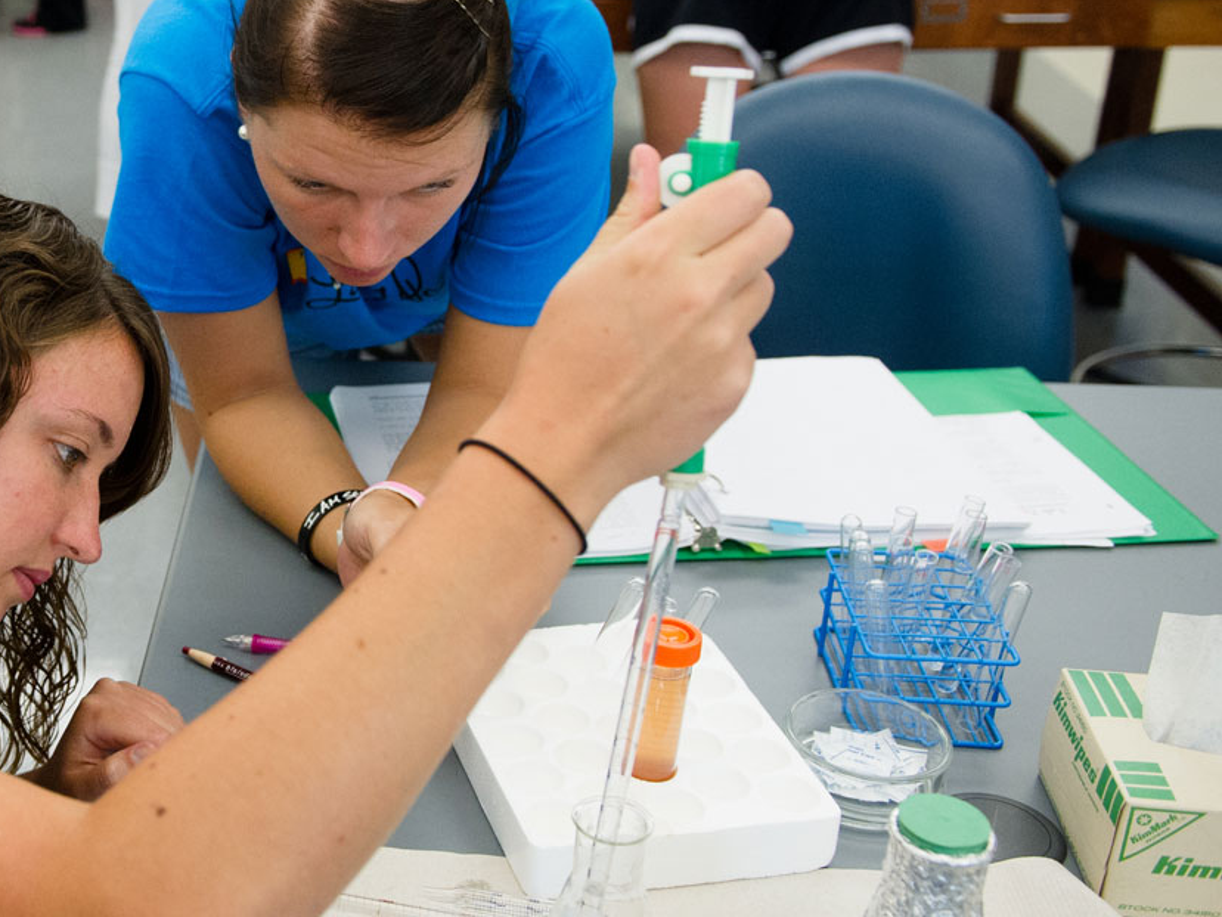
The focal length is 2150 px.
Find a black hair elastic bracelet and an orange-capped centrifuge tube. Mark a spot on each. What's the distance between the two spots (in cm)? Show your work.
Black hair elastic bracelet: at (536, 482), depth ≈ 82.6 cm
Orange-capped centrifuge tube: at (666, 700), depth ≈ 102.4 cm
Offset across the image ≈ 14.0 cm
Depth offset = 102.4 − 82.6 = 19.8 cm
Total distance = √(offset across the image² + depth offset²) = √(14.0² + 19.8²) = 24.2 cm
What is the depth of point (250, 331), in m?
1.387
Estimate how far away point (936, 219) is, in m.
1.621
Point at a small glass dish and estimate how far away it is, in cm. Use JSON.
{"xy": [868, 750], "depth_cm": 108.1}
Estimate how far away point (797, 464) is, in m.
1.324
